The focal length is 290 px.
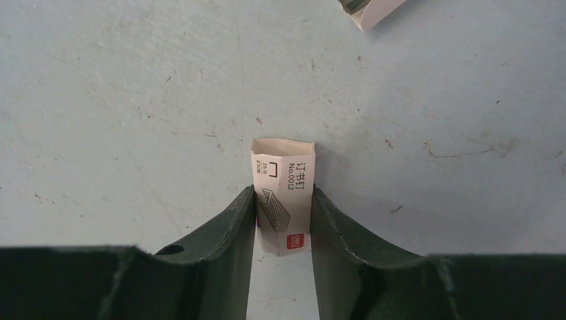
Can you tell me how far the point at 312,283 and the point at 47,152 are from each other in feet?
0.559

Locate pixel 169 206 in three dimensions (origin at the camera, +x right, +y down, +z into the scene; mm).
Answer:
(-66, 27, 165)

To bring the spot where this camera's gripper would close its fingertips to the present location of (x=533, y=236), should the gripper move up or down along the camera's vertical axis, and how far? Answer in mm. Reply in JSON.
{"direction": "down", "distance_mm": 23}

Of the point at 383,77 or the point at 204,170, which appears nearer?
the point at 383,77

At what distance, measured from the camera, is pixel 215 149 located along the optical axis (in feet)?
0.482

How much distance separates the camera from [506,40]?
0.114 meters

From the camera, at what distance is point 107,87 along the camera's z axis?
0.458ft

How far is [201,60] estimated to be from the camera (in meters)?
0.130

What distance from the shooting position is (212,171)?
15.2 centimetres

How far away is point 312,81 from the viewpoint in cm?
12.9

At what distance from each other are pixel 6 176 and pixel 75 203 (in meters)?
0.042

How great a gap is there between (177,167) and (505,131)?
6.30 inches

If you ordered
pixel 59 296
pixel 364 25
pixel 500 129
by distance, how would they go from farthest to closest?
pixel 500 129, pixel 364 25, pixel 59 296

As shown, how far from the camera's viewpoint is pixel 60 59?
0.449 ft

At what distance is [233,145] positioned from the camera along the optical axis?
145 mm

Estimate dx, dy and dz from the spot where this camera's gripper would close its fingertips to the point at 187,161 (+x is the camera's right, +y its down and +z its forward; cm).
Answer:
(-5.0, -1.6, 0.2)

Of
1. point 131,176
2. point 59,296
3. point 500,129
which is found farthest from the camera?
point 131,176

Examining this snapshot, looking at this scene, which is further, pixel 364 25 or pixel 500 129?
pixel 500 129

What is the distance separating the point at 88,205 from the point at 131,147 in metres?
0.053

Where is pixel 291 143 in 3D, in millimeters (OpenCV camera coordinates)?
(3, -8, 137)

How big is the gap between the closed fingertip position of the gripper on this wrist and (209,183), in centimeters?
4.0

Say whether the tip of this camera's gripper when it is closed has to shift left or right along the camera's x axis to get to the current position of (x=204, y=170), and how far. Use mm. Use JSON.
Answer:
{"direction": "left", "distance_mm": 41}

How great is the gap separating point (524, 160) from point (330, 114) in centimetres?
9.3

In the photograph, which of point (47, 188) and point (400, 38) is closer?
point (400, 38)

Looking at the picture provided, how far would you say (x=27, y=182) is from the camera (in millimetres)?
169

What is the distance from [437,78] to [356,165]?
52 millimetres

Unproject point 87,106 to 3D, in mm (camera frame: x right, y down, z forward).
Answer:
(-101, -27, 145)
